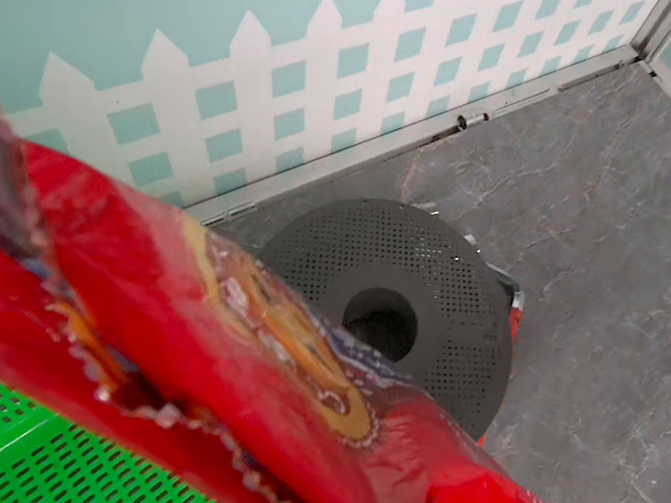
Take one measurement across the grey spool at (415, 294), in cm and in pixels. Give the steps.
Actual size ≈ 18.4 cm
Endpoints: (313, 210), (509, 371)
Apparent size = sqrt((509 - 313)^2 + (371 - 210)^2) = 254 px
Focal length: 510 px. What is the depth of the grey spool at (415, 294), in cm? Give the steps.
Distance = focal length * actual size / apparent size = 510 * 18.4 / 254 = 36.9 cm
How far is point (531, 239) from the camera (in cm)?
50.0
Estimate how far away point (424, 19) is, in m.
0.445
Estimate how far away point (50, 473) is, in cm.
33.5
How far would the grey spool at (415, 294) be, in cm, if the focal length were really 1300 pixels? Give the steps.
Distance = focal length * actual size / apparent size = 1300 * 18.4 / 254 = 94.2 cm
